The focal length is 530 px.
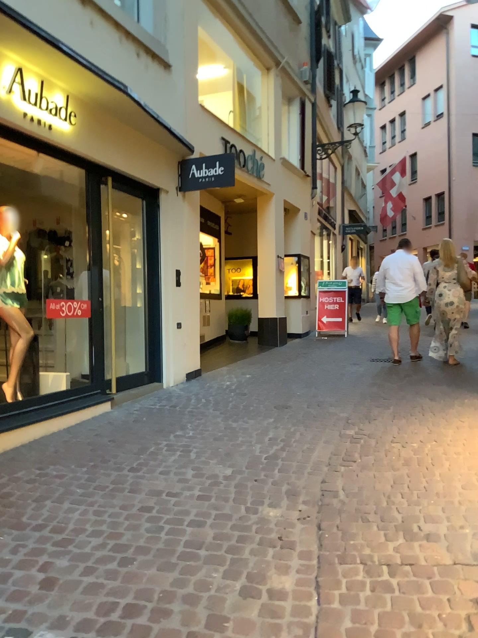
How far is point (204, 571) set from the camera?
233cm

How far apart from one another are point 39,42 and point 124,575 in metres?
3.46

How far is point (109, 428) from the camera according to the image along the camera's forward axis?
4.43 meters

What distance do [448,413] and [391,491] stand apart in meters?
1.71

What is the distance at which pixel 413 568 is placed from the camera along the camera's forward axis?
2285mm

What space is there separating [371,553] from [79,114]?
4.03m

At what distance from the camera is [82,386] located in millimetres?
4977

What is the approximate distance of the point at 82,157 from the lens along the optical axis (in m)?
4.65

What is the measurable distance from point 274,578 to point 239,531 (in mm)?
434

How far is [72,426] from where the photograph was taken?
4445mm

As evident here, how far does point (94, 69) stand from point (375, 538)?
3.84 meters

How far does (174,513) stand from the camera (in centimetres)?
286

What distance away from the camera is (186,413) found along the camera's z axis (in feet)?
16.1

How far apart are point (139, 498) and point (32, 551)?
2.26 ft

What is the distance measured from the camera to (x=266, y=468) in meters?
3.52

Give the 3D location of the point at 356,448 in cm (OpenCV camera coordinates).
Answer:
(86, 99, 385)

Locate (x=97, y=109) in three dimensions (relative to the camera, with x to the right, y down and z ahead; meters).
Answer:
(-1.28, -1.83, 4.79)

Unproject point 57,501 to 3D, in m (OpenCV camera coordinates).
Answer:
(-1.03, 1.08, 3.01)
